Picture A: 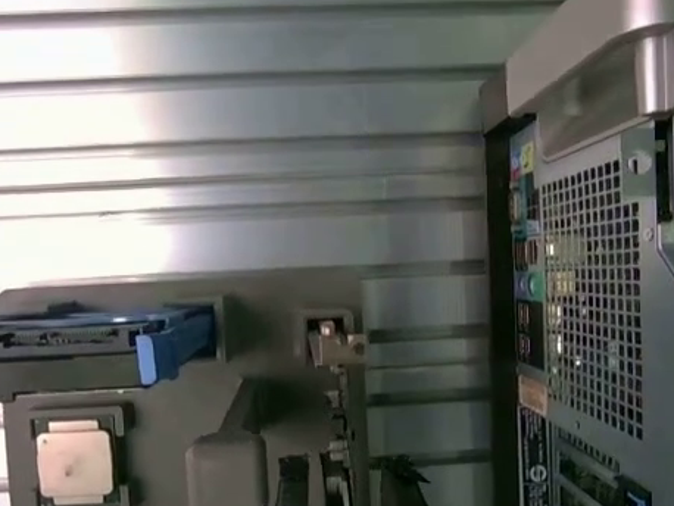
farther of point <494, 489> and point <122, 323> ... Point <494, 489>.
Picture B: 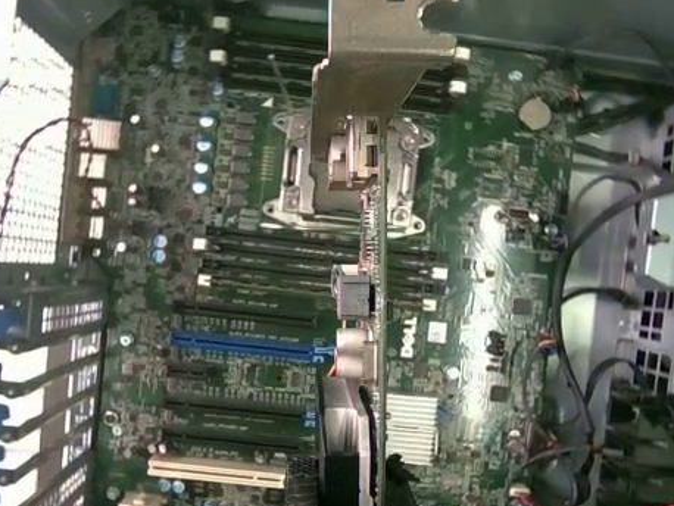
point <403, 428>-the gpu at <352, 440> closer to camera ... The gpu at <352, 440>.
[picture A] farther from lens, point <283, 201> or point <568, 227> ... Point <283, 201>.
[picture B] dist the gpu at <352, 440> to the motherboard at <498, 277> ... 26.6 cm.
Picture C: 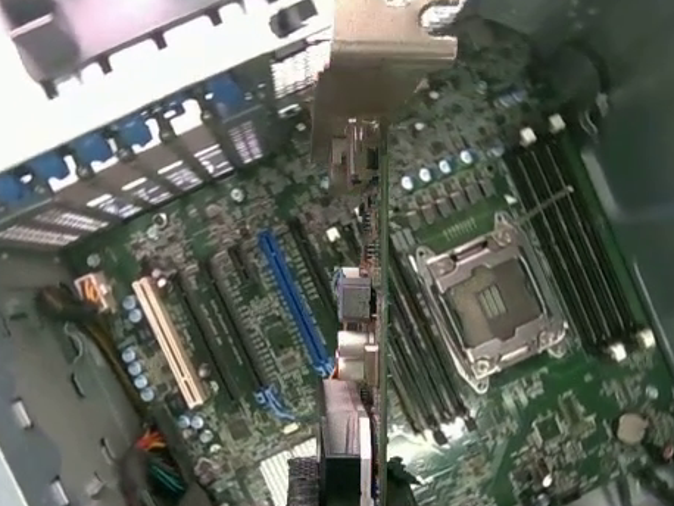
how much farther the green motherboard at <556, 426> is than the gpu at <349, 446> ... 24.6 cm.
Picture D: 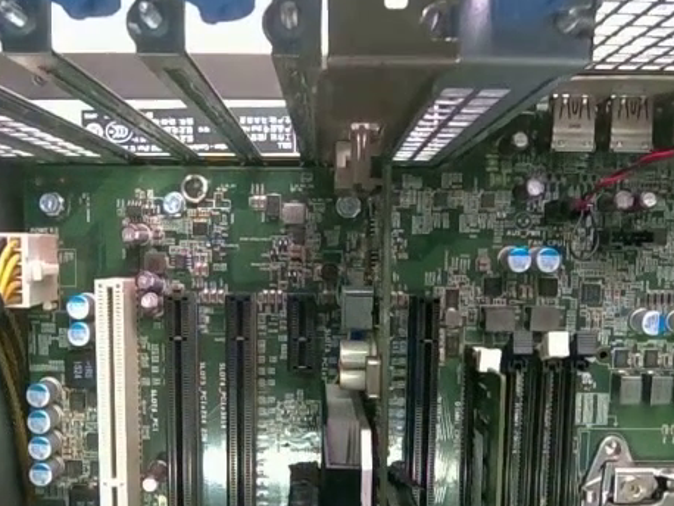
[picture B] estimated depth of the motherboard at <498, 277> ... 37.3 cm.
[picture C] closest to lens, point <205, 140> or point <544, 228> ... Point <205, 140>.
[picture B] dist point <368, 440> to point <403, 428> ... 25.0 cm.
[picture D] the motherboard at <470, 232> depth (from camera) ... 19.6 cm.
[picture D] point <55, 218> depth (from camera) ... 19.4 cm.
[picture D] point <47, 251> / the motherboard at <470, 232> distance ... 13.9 cm.
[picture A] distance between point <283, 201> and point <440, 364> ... 14.0 cm.
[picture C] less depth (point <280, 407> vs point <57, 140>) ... Point <57, 140>.
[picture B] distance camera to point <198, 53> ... 36.8 cm.
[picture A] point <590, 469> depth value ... 27.5 cm.
